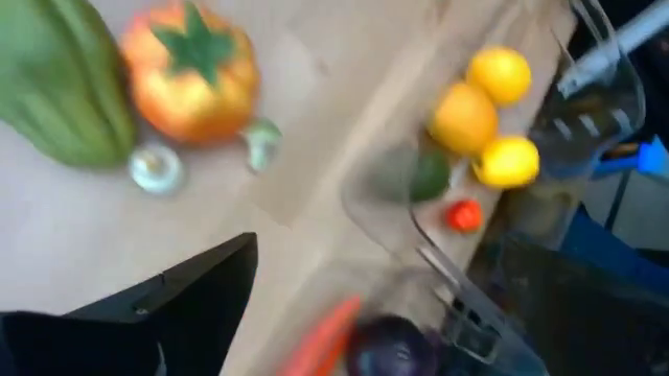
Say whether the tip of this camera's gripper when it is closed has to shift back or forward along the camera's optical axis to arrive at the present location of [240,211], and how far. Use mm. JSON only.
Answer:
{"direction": "forward", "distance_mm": 143}

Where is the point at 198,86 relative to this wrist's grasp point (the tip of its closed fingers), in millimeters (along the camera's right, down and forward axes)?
(-85, -76, 72)

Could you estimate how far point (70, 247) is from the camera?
0.207m

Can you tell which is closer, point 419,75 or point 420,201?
point 420,201

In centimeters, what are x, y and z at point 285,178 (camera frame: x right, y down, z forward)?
(-4.1, -1.1, 26.8)

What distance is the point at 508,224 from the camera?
0.363 meters

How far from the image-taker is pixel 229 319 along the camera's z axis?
0.088 meters

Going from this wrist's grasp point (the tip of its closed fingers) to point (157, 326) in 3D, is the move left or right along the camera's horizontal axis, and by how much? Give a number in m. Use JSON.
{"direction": "left", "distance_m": 0.042}

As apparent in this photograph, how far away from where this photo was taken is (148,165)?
20.9 cm

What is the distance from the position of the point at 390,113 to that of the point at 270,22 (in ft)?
0.420

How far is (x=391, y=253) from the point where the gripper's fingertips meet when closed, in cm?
21.1

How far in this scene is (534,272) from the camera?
80 millimetres

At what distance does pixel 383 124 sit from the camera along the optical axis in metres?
0.310

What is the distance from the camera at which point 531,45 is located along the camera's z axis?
16.13 inches

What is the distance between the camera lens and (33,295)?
0.200 metres

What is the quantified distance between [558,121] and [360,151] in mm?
264

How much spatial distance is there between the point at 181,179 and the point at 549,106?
430 mm

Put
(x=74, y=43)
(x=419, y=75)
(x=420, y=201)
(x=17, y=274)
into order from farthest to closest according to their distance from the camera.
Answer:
(x=419, y=75) → (x=420, y=201) → (x=17, y=274) → (x=74, y=43)

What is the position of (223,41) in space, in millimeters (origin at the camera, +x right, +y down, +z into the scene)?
(-64, -85, 189)

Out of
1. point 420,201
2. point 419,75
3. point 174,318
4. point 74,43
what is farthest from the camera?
point 419,75

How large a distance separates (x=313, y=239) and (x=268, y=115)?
4.15 inches

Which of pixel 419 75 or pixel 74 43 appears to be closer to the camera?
pixel 74 43

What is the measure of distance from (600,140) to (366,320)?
28.6cm

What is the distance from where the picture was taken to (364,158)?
0.986 feet

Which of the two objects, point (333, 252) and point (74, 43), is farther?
point (333, 252)

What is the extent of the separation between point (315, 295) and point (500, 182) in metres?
0.202

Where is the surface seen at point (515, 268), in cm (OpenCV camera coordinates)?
(4.6, 2.0, 8.7)
